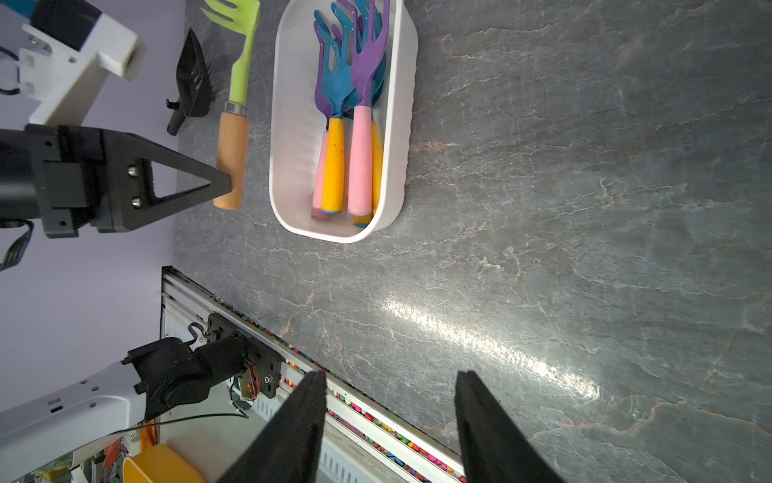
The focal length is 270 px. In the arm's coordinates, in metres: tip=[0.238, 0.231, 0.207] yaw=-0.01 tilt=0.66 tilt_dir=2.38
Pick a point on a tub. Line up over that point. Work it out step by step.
Tub: at (292, 125)
Spot straight below the gripper: (486, 285)
Offset right in the picture: about -0.223 m
Offset up in the picture: about 0.169 m
Picture right, in the arm's axes = (cos(yaw), sin(yaw)) = (cos(-0.01), sin(-0.01)) = (1.000, -0.010)
Picture up, in the arm's axes = (-sin(yaw), cos(yaw)) = (0.010, 1.000)
Move = offset right * picture right + offset up * picture up = -0.223 * (1.000, -0.010) + 0.169 * (0.010, 1.000) = (-0.221, 0.171) m
New position = tip + move = (0.238, 0.231) + (-0.221, 0.171) = (0.017, 0.402) m
Length of the move = sqrt((-0.221)^2 + 0.171^2) = 0.279 m
Lined up to begin with (within 0.02 m)? 0.279 >= 0.02, so no
